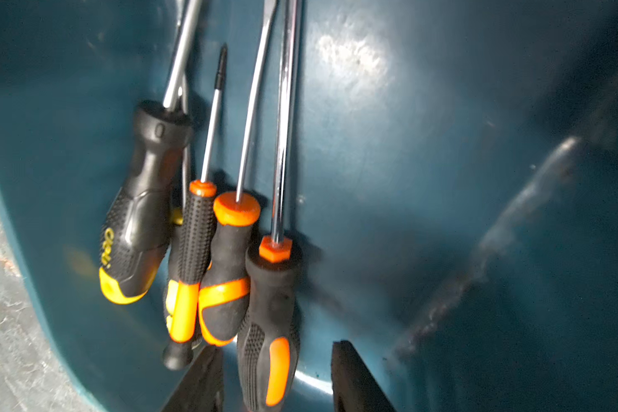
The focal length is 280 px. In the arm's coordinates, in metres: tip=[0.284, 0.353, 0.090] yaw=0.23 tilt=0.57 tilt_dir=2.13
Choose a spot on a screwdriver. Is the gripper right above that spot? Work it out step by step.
Screwdriver: pixel (268, 347)
Spot straight below the gripper: (305, 321)
Error right in the image ≈ -0.014 m
Error up in the image ≈ -0.005 m
Image right, in the arm's axes = (cos(yaw), sin(yaw)) = (cos(0.23), sin(0.23)) = (0.974, 0.228)
Image up, in the arm's axes = (-sin(yaw), cos(yaw)) = (-0.228, 0.974)
Move = error right × image right + error up × image up = -0.014 × (0.974, 0.228) + (-0.005) × (-0.228, 0.974) = (-0.012, -0.008) m
New position = tip + move = (0.284, 0.353) + (-0.012, -0.008) = (0.272, 0.345) m
Distance to move = √((-0.012)² + (-0.008)²) = 0.014 m
Lined up (within 0.02 m)? 0.014 < 0.02, so yes
